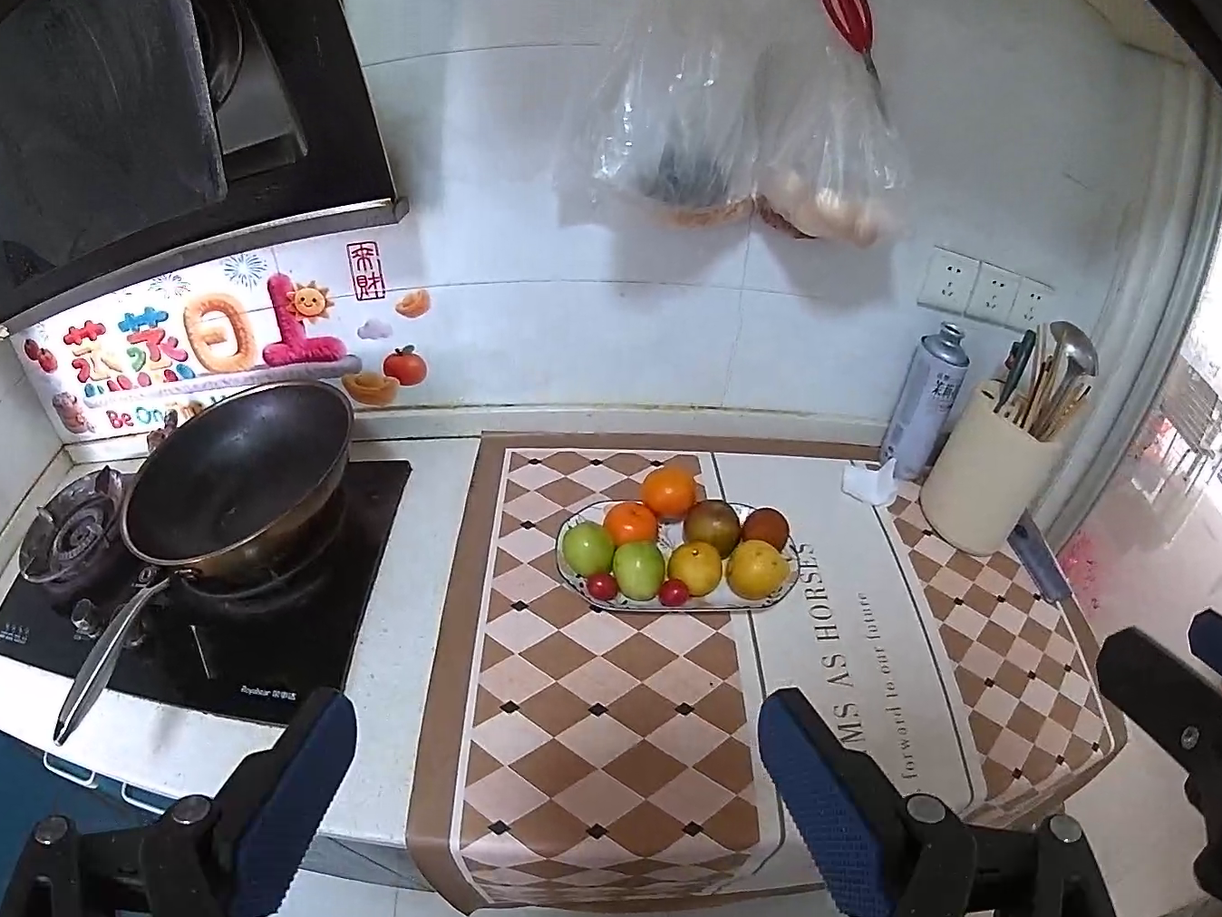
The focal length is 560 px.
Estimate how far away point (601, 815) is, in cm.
43.7
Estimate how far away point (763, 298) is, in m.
0.63
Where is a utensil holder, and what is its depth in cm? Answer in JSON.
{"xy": [991, 467], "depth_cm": 53.6}
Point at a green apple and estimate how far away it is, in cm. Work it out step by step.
Position in the image: (638, 565)
Edges: (639, 541), (639, 600)
Span in the image = 600 - 541 = 59 px
Actual span: about 6.0 cm
Distance from the camera = focal length * actual span / span in the image = 560 * 6.0 / 59 = 56.9 cm
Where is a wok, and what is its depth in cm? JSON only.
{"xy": [235, 483], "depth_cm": 64.0}
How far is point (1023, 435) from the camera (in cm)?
48.1
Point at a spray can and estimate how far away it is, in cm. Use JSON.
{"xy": [940, 361], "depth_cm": 58.2}
